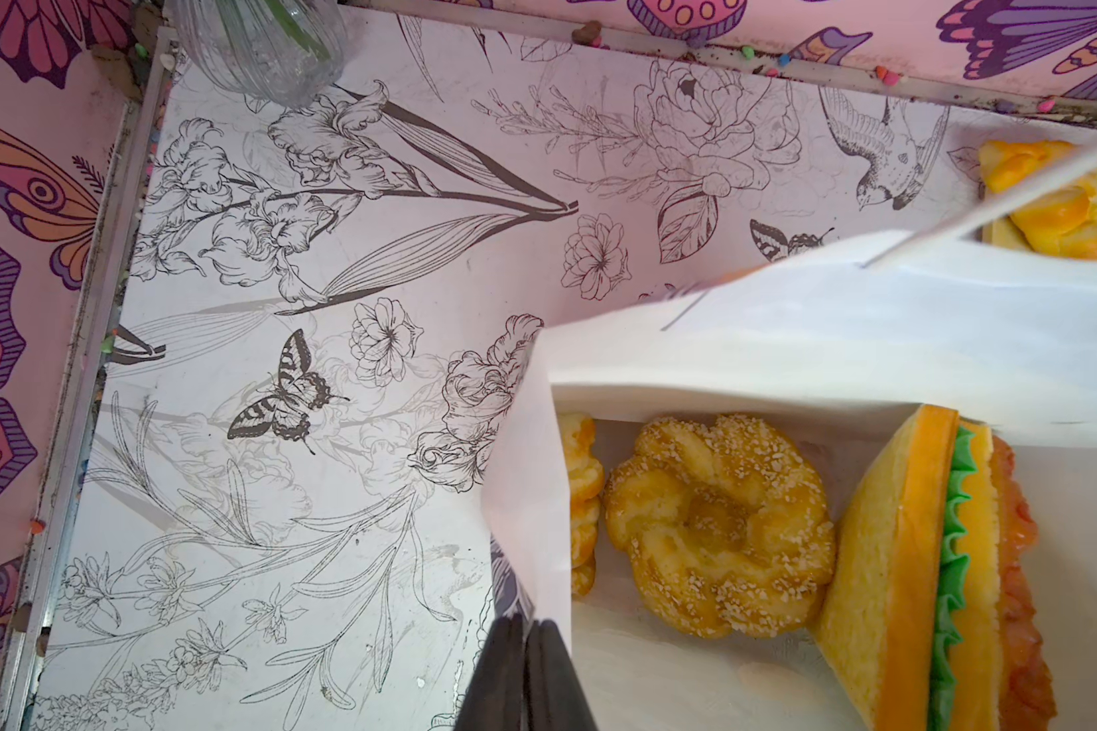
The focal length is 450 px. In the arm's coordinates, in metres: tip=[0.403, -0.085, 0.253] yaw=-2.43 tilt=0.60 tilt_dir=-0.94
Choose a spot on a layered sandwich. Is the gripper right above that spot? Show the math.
Layered sandwich: at (932, 607)
Spot straight below the gripper: (517, 505)
Error right in the image ≈ 0.164 m
Error up in the image ≈ -0.021 m
Image right, in the arm's axes = (cos(yaw), sin(yaw)) = (cos(-2.43), sin(-2.43)) = (-0.757, -0.653)
Image up, in the arm's axes = (-sin(yaw), cos(yaw)) = (0.653, -0.757)
Move = error right * image right + error up * image up = 0.164 * (-0.757, -0.653) + (-0.021) * (0.653, -0.757) = (-0.138, -0.091) m
Target = tip + move = (0.403, -0.085) + (-0.138, -0.091) = (0.265, -0.176) m
Length of the move = sqrt((-0.138)^2 + (-0.091)^2) = 0.165 m
Lined up (within 0.02 m)? 0.165 >= 0.02, so no
